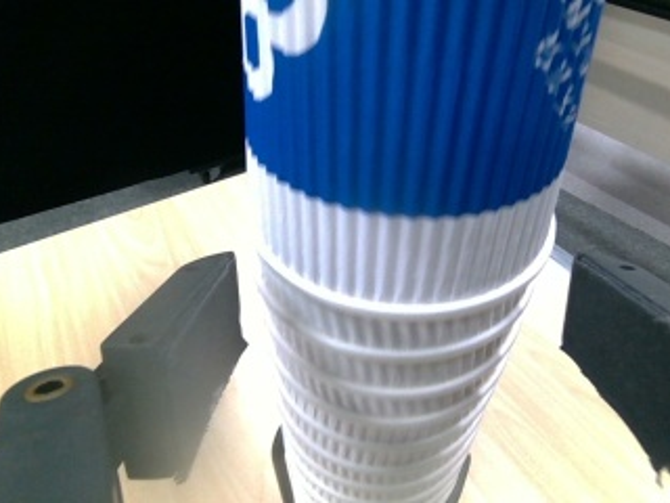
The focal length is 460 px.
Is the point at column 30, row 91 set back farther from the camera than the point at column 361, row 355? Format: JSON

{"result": true}

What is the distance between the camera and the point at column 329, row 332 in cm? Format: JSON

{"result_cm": 7.9}

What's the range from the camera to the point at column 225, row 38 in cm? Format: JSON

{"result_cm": 95.6}

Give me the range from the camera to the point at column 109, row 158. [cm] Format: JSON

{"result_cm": 103.5}

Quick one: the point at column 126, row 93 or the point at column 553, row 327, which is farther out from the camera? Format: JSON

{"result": "point at column 126, row 93"}

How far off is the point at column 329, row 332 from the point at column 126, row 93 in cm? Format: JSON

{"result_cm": 103.6}

